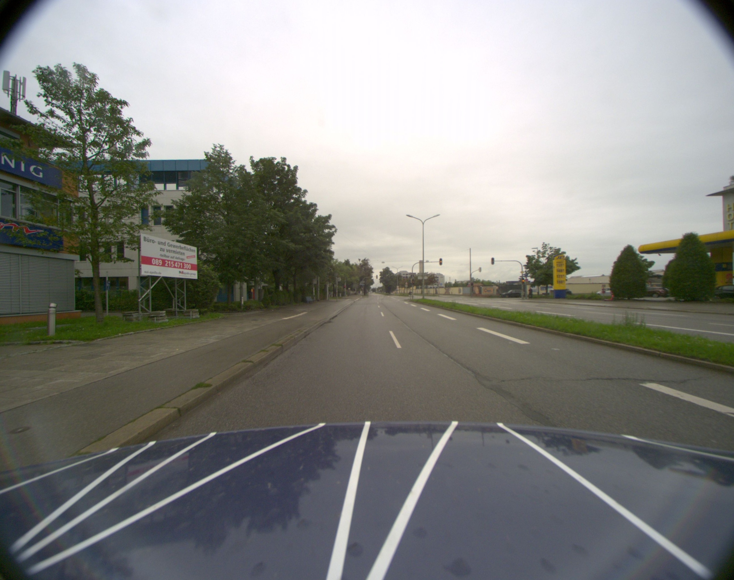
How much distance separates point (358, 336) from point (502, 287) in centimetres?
5299

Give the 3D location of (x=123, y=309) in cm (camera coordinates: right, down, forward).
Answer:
(-1844, 125, 1939)

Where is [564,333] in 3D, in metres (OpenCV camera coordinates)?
(5.88, 1.23, 7.75)

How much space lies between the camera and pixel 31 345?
22.4 ft

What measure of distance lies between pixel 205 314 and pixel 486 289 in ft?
176

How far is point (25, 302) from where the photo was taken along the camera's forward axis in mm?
11825

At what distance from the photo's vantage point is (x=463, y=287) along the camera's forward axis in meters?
67.4

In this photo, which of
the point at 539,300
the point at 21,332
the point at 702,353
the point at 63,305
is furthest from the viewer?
the point at 539,300

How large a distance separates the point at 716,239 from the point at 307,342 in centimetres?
3255

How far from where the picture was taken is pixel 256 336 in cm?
911

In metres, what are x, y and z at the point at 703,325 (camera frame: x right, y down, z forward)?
(14.54, 1.42, 11.18)

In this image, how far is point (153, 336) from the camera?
8.45 metres

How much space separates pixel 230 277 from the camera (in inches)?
673

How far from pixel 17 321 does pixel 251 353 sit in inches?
532

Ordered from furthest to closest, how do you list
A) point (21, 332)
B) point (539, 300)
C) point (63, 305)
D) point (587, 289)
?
1. point (587, 289)
2. point (539, 300)
3. point (63, 305)
4. point (21, 332)

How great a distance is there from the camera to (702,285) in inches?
777

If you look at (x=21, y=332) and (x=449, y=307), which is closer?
(x=21, y=332)

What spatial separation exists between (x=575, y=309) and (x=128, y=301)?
34657mm

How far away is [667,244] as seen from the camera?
23925 millimetres

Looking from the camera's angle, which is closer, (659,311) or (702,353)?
(702,353)

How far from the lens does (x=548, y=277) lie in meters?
37.1

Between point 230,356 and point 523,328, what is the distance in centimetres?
976

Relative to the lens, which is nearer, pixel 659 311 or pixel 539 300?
pixel 659 311
